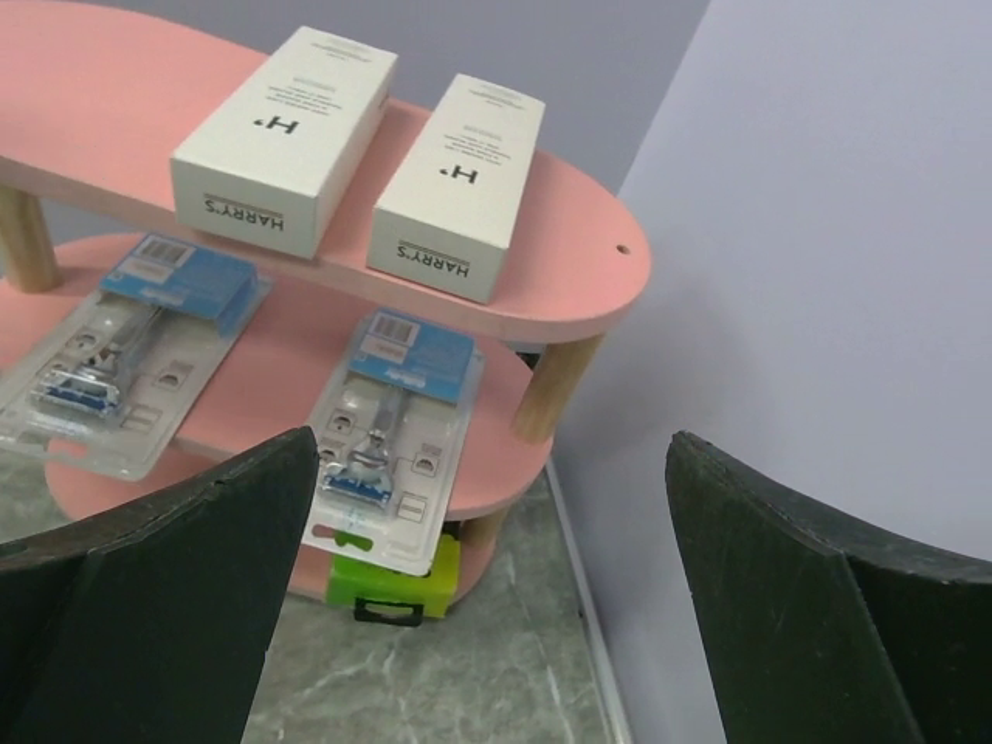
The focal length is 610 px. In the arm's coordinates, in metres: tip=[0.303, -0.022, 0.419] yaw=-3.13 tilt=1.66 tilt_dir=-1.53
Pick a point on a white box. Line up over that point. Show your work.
White box: pixel (445, 210)
Spot straight below the gripper: (382, 709)
Error right in the image ≈ -0.018 m, after correcting for the viewing angle (in raw pixels, the point is right of the landing spot)
Error up in the image ≈ 0.135 m
Image right, in the arm's axes = (cos(yaw), sin(yaw)) = (cos(-3.13), sin(-3.13)) = (-1.000, -0.012)
Image up, in the arm's axes = (-sin(yaw), cos(yaw)) = (0.012, -1.000)
Move = error right · image right + error up · image up = -0.018 · (-1.000, -0.012) + 0.135 · (0.012, -1.000) = (0.020, -0.135) m
Target = tip + move = (0.303, -0.022) + (0.020, -0.135) = (0.323, -0.157) m
Length of the move = √(0.020² + (-0.135)²) = 0.136 m
Lined up to begin with (within 0.02 m)? 0.136 ≥ 0.02, so no
